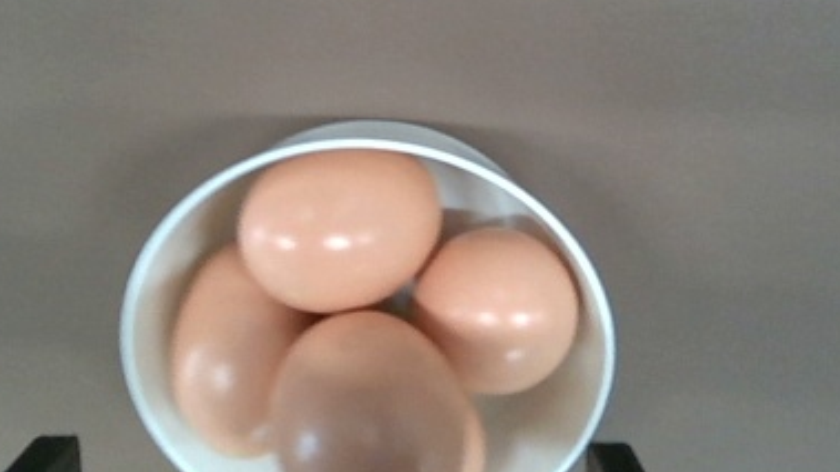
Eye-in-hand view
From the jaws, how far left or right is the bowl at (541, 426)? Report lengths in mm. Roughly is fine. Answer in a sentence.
Seen from the wrist camera, the bowl is offset from the fingertips by 50mm right.
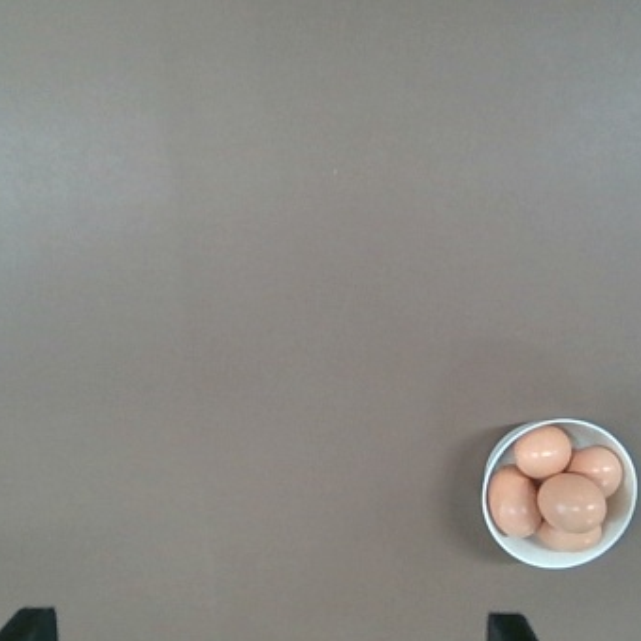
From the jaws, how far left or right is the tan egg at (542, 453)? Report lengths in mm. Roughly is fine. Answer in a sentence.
Seen from the wrist camera, the tan egg at (542, 453) is offset from the fingertips by 177mm right.
